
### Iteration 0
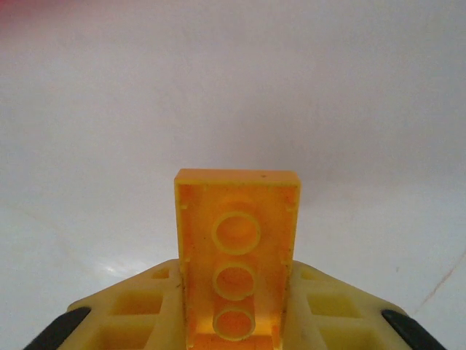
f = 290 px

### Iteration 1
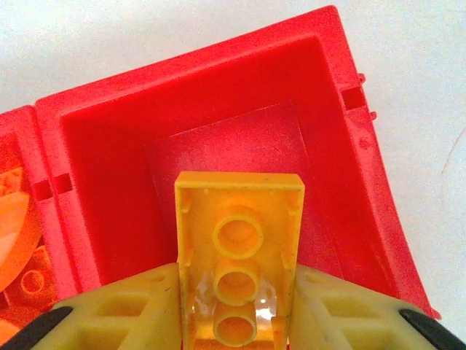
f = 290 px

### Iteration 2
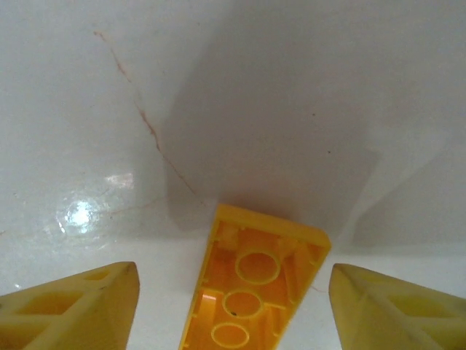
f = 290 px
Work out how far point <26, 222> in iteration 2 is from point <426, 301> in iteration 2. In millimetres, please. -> 133 mm
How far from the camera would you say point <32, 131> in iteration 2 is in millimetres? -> 92 mm
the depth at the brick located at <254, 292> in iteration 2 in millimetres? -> 87 mm
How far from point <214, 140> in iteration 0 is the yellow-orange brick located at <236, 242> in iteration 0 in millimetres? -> 78 mm
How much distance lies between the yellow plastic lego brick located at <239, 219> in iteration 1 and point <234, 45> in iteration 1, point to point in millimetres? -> 67 mm
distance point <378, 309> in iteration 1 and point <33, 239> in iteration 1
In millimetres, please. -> 167 mm
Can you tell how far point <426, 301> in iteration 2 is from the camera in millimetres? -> 70 mm
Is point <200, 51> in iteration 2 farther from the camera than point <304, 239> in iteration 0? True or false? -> false
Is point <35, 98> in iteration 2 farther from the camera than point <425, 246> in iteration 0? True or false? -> false
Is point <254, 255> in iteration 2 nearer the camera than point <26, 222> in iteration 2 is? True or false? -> true
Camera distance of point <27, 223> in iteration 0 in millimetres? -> 163 mm
